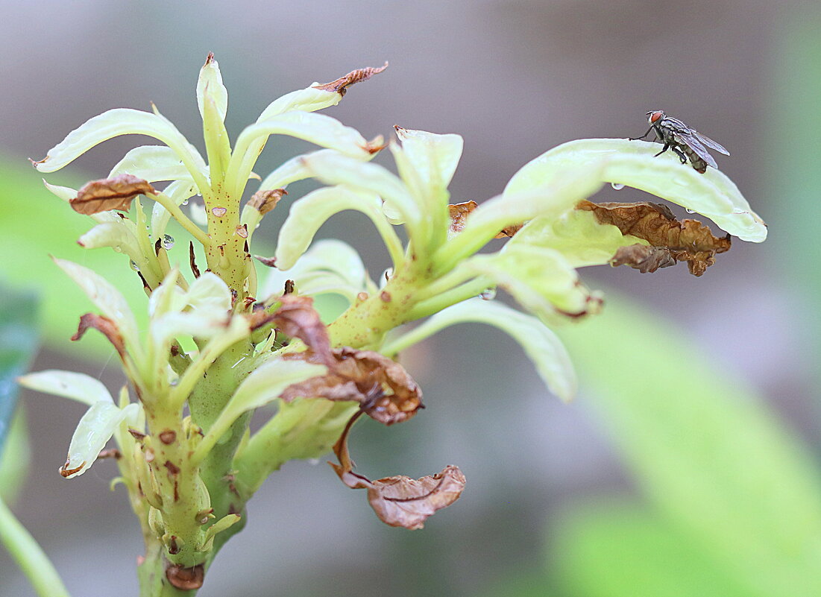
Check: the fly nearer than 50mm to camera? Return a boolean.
False
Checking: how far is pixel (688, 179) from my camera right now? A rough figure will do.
About 103mm.
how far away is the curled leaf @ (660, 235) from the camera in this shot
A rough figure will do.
About 106mm.
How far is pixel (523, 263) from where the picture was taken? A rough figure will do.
About 96mm.
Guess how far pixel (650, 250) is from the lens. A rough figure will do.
About 105mm.
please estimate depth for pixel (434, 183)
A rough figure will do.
About 99mm.
